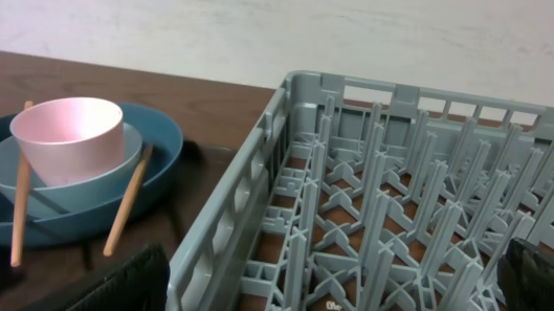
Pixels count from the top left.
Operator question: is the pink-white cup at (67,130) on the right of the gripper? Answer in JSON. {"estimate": false}
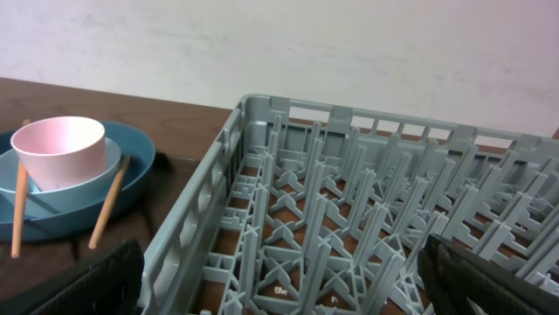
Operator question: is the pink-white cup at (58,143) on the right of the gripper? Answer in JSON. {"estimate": false}
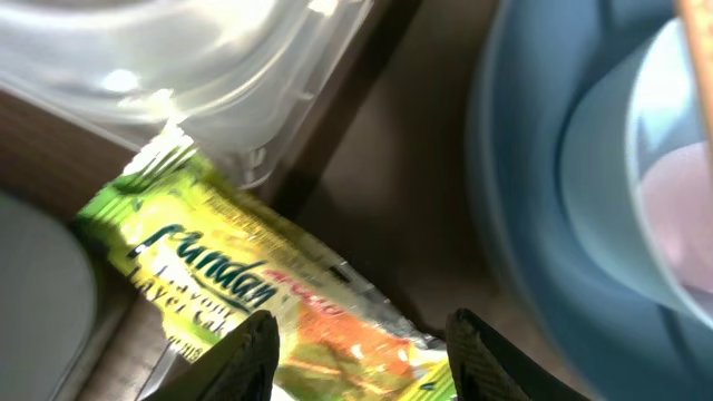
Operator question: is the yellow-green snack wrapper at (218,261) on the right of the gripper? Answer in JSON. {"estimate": false}
